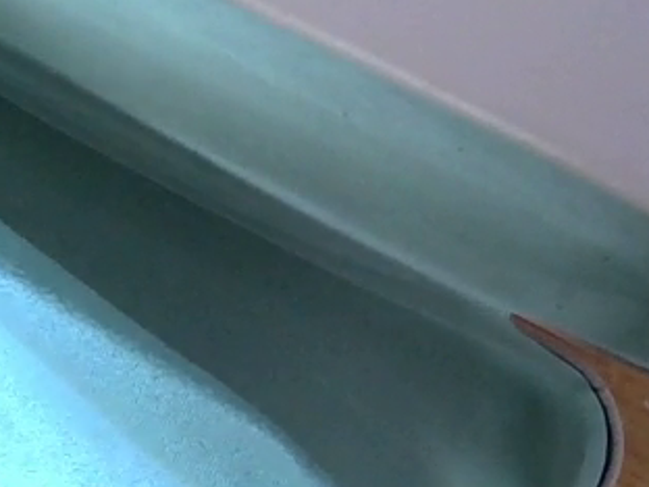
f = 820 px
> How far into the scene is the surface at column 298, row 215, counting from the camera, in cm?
12.4 cm
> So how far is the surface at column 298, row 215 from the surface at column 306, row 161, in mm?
14 mm
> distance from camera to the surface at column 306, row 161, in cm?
11.2 cm
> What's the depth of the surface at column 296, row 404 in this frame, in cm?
11.9 cm
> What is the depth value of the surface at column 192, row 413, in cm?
9.6 cm
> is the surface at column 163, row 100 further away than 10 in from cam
no
